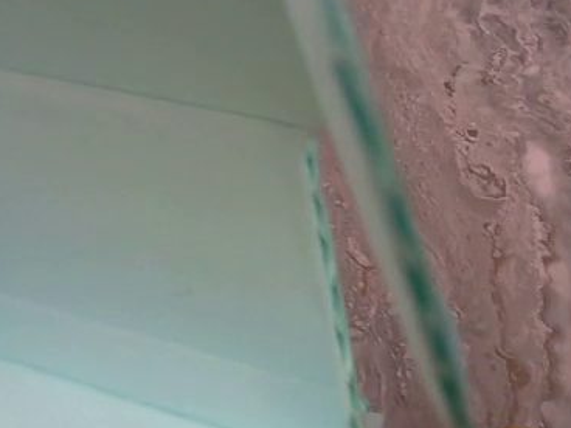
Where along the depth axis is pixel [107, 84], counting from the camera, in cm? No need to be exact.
The camera is 9 cm from pixel [107, 84].
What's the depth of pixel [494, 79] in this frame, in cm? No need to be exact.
Depth: 29 cm.
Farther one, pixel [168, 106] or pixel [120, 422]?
Pixel [120, 422] is farther.
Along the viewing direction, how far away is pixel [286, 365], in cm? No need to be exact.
Estimated at 13 cm.
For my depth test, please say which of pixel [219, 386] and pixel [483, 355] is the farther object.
pixel [483, 355]
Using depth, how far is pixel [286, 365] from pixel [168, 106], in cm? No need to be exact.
Roughly 7 cm in a straight line.
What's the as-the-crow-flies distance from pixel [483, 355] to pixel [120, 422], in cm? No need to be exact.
About 12 cm, straight-line.
